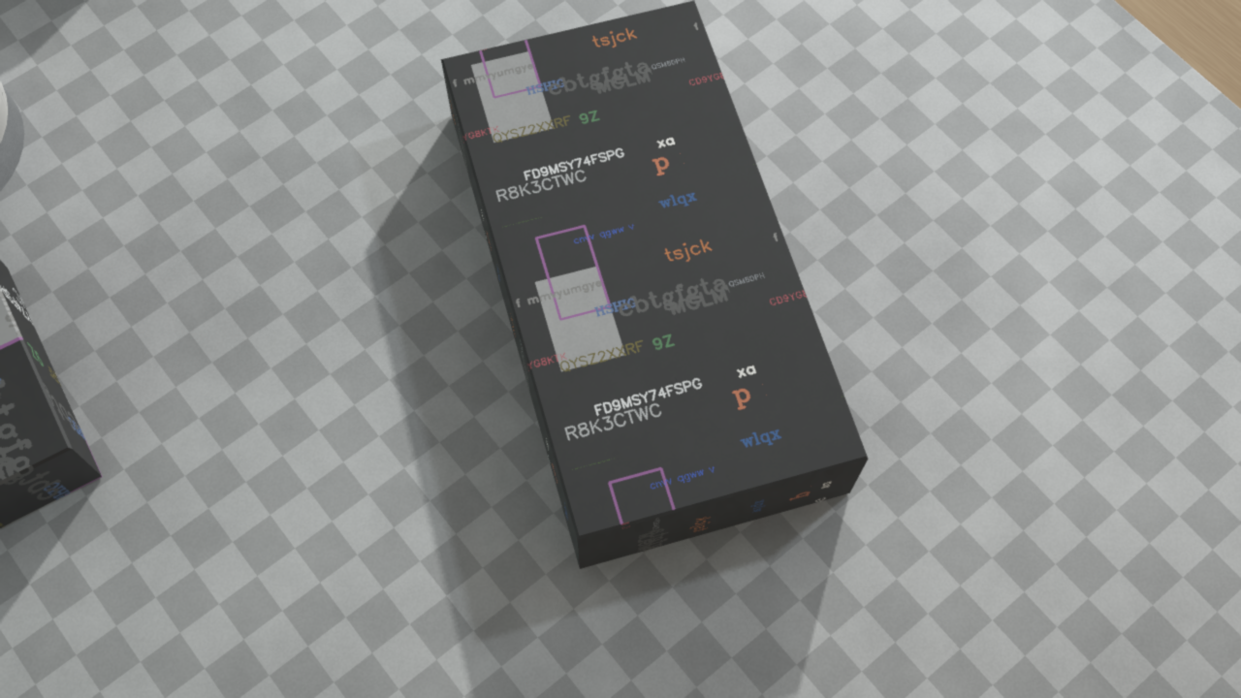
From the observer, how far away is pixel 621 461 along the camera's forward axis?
16.03 inches

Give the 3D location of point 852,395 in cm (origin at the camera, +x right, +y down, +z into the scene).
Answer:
(7.7, 1.5, 45.4)

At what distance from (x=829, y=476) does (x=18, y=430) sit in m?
0.245

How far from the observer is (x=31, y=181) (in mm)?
484

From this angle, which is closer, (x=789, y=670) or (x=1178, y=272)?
(x=789, y=670)

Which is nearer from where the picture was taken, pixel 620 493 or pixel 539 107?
pixel 620 493

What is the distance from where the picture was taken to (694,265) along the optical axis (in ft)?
1.421

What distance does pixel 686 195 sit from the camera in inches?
17.45

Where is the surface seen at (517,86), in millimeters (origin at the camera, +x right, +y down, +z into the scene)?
(-34, -87, 459)

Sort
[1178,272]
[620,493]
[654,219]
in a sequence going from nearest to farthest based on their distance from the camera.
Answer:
[620,493]
[654,219]
[1178,272]

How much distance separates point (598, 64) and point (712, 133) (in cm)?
4.6

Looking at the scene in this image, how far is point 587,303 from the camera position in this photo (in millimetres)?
428

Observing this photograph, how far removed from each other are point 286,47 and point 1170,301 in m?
0.327

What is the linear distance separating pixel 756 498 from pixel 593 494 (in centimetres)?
5.0

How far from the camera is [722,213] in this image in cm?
44.1

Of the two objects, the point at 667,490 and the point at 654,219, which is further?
the point at 654,219

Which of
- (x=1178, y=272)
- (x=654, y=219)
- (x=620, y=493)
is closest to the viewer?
(x=620, y=493)

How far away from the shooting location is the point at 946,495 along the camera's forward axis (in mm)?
441

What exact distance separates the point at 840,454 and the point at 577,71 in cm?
15.7

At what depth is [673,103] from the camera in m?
0.457

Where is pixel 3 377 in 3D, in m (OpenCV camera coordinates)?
(-0.190, 0.009, 0.424)

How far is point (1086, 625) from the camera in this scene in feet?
1.393

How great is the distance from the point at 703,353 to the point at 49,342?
0.719 feet
